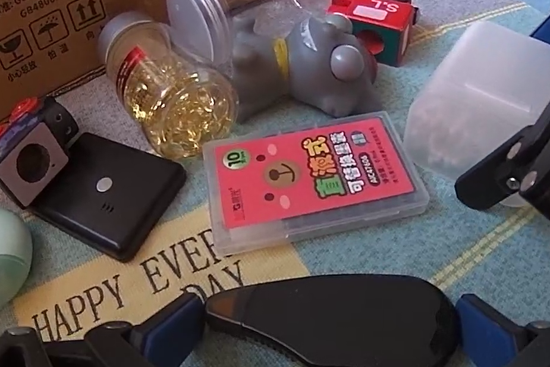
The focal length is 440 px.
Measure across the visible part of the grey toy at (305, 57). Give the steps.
True span: about 4.1 cm
Edge pixels: (304, 20), (307, 104)
Apparent span = sqrt((307 - 304)^2 + (104 - 20)^2) = 84 px
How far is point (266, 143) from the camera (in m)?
0.195
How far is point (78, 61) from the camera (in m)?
0.227
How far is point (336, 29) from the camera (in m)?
0.201
